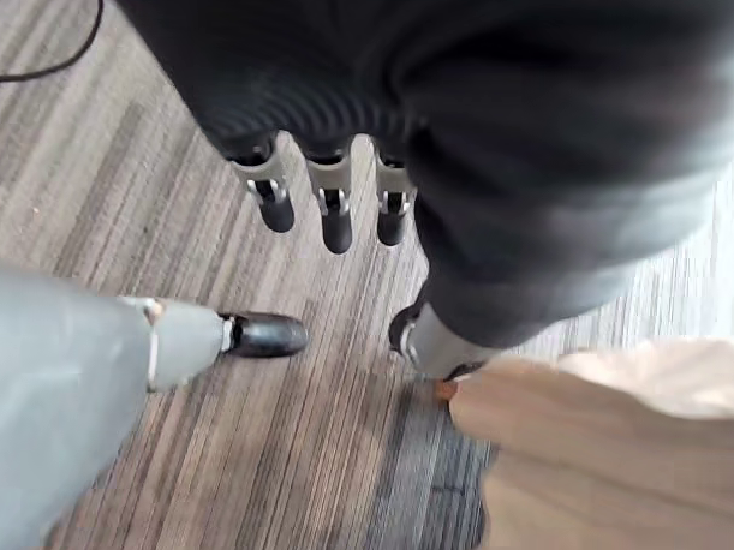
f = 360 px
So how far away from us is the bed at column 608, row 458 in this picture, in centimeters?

31.3

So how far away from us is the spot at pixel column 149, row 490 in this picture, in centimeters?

46.8

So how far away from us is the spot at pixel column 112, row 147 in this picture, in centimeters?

52.3

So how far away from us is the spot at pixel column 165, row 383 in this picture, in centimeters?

22.2

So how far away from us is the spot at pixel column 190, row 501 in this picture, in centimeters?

48.0

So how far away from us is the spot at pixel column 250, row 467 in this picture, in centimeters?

50.8

